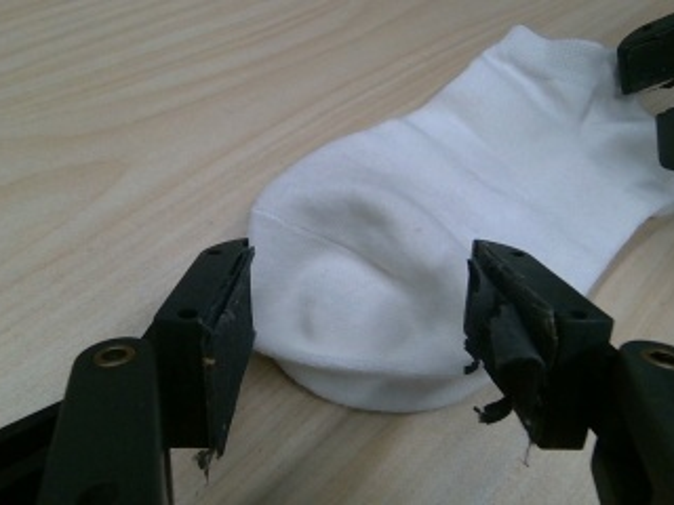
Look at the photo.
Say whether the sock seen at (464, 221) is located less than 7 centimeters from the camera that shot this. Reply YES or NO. NO
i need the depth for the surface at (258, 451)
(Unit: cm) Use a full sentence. The distance from the camera to the surface at (258, 451) is 10.2 centimeters.
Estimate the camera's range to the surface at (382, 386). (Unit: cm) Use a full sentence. Measured from the camera, the surface at (382, 386) is 10.8 centimeters away.
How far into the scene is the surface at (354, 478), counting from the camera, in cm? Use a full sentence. Along the camera's viewing axis, the surface at (354, 478) is 10.3 centimeters out.
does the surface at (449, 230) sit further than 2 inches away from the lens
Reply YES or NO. YES
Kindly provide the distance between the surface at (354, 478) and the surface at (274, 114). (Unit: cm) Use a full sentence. A straight line from the surface at (354, 478) to the surface at (274, 114) would be 11.7 centimeters long.
